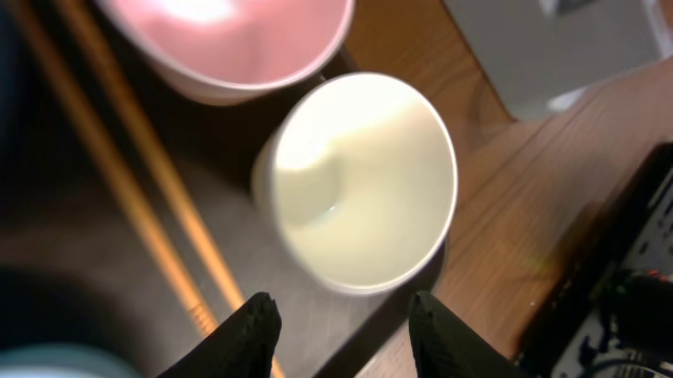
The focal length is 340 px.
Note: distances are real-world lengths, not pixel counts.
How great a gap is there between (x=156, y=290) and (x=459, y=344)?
0.154 m

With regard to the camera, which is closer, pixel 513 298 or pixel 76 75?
pixel 76 75

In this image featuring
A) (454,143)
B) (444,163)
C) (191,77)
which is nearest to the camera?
(191,77)

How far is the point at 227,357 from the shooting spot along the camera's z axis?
6.2 centimetres

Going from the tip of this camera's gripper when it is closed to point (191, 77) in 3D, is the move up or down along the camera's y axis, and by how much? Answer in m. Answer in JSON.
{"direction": "up", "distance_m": 0.065}

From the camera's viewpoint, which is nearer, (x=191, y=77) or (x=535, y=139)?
(x=191, y=77)

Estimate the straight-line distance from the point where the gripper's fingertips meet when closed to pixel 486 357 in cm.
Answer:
4.5

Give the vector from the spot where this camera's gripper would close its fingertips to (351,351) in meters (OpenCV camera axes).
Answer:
(0.009, 0.068, 0.118)

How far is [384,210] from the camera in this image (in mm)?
168

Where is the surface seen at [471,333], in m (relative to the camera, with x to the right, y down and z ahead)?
(0.027, 0.029, 0.069)

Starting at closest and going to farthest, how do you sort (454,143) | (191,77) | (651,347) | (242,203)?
(191,77), (242,203), (454,143), (651,347)

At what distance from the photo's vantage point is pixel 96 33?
0.503 feet

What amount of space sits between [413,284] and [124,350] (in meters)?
0.165

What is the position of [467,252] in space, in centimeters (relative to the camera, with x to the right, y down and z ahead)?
(9.6, 4.7, 25.4)

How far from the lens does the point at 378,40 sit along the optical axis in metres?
0.217

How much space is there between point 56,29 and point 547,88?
279 mm

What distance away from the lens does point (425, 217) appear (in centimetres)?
14.8

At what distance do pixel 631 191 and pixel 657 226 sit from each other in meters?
0.046

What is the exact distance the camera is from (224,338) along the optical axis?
0.067 meters

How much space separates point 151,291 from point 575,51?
10.68 inches

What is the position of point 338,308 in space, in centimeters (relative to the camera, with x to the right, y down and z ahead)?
(-0.1, 7.3, 20.9)

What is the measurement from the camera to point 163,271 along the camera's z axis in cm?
16.8

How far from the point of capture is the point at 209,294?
0.582 ft

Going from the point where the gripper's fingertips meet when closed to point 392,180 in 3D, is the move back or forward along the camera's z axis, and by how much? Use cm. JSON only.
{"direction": "forward", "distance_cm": 7.2}

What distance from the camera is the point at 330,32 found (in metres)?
0.110

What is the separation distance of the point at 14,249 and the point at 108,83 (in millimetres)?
82

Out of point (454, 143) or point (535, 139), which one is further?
point (535, 139)
